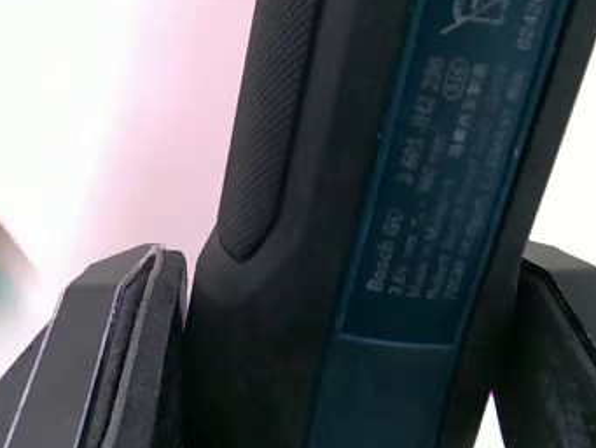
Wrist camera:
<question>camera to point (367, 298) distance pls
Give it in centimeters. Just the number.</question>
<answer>6.7</answer>
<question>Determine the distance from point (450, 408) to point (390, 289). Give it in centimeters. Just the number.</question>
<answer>1.8</answer>
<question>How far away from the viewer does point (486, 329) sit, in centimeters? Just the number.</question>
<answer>7.4</answer>
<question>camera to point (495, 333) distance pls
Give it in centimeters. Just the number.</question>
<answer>7.5</answer>
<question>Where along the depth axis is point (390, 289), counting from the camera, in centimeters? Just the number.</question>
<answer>6.7</answer>
